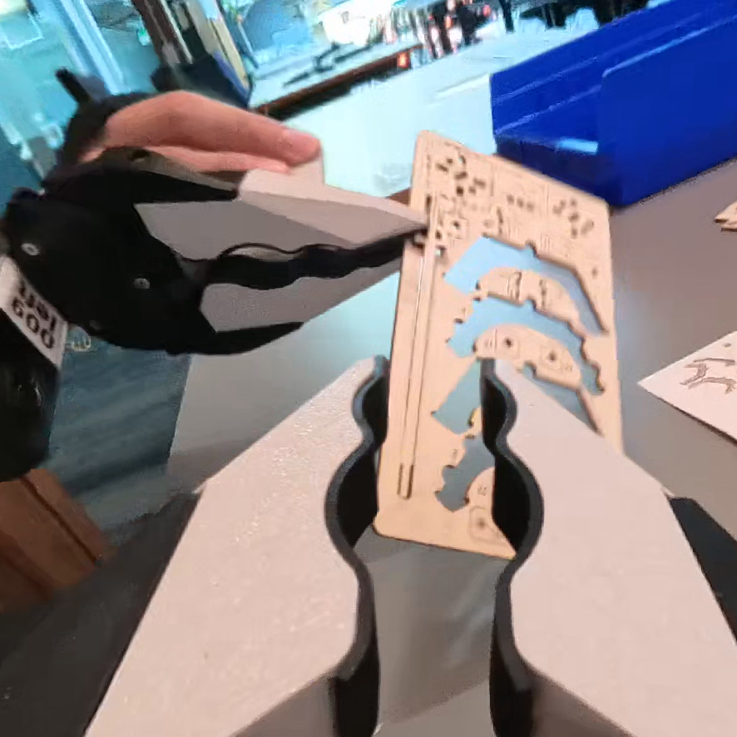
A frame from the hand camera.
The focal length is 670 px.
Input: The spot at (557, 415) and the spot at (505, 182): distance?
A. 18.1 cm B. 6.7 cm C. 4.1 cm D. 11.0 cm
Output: A
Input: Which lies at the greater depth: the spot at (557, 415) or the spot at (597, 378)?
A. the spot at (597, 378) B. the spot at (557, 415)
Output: A
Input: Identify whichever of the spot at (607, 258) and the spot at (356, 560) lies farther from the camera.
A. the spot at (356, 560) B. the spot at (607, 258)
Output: B
